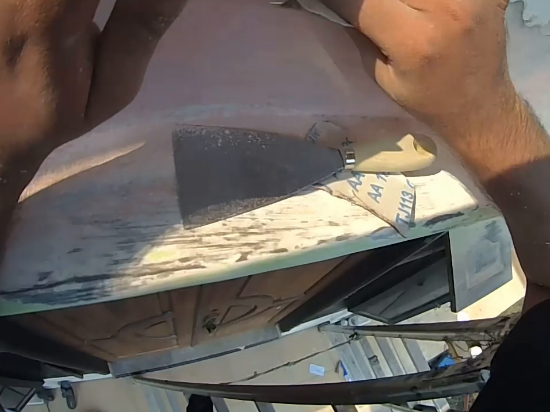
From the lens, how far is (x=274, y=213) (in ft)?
0.773

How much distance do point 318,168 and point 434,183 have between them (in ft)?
0.398

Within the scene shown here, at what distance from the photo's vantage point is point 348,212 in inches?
9.94

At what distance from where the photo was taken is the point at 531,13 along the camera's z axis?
0.205 m

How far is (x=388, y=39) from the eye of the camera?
138 millimetres

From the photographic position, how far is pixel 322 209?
24.7cm

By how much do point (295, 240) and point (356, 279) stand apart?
4.587ft

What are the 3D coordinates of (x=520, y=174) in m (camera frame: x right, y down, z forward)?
(0.157, -0.018, 0.187)

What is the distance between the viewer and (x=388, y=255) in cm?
135.2

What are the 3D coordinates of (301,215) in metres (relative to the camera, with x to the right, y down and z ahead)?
(0.018, 0.006, 0.241)

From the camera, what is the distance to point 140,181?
8.53 inches

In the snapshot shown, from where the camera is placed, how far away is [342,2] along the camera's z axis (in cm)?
14.2

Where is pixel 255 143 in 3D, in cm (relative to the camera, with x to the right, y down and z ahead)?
(-1.4, -4.3, 24.6)

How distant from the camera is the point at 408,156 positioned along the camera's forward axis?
26.0 centimetres
